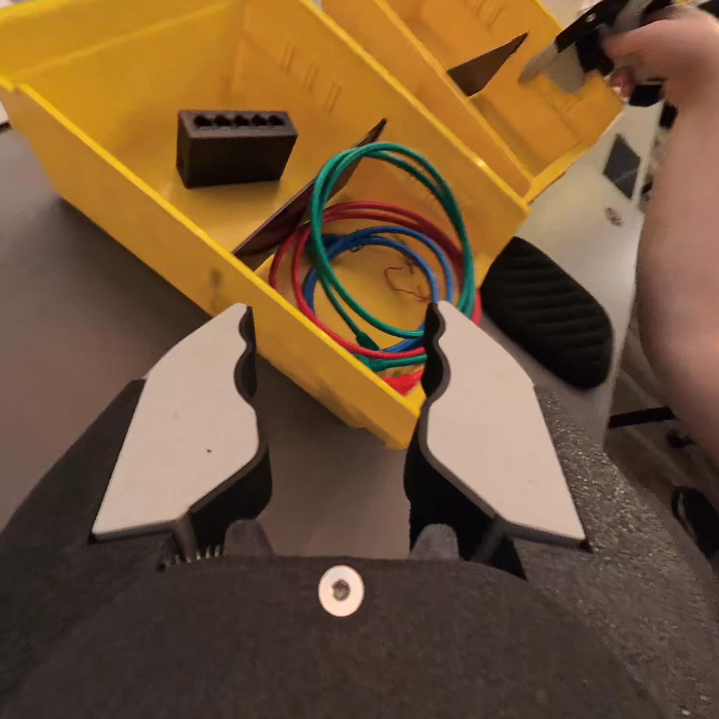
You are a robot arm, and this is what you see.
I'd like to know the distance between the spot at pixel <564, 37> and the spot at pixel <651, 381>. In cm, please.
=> 182.3 cm or so.
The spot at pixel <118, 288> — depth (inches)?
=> I'd estimate 9.4 in.
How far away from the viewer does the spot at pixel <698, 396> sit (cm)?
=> It's roughly 37.1 cm from the lens.
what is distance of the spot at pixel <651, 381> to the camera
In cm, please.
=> 175.6 cm, roughly.
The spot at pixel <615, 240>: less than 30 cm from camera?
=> No
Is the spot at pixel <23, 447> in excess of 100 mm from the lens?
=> Yes
